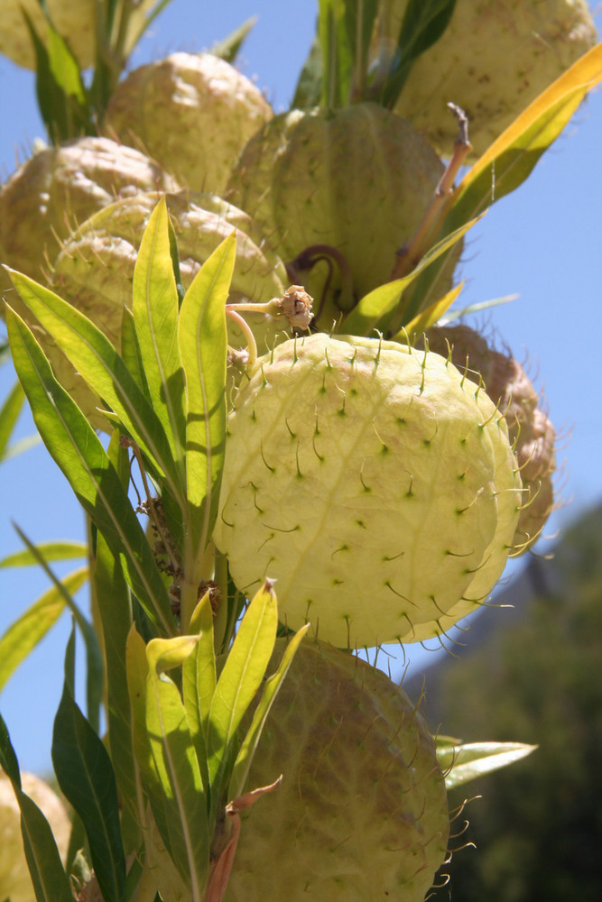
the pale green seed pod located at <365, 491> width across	5.7 cm
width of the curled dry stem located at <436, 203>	0.4 cm
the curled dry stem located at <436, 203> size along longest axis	3.7 cm
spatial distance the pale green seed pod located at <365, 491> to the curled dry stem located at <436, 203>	8.3 cm
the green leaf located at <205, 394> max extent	7.1 cm
